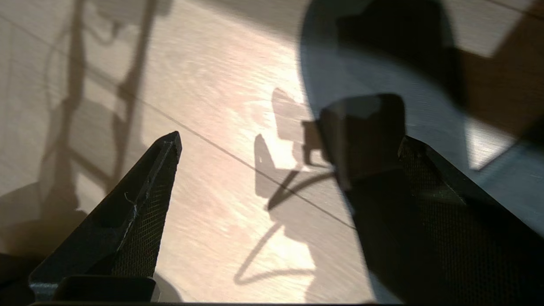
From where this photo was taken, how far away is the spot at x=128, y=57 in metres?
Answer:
Approx. 0.294 m
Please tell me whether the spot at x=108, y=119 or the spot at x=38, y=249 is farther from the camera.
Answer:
The spot at x=38, y=249
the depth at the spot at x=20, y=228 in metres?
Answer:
Approx. 0.443 m
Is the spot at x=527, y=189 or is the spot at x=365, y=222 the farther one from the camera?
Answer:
The spot at x=365, y=222
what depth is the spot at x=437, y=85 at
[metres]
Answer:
Approx. 0.199 m
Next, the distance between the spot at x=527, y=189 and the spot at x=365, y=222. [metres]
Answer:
Approx. 0.111 m
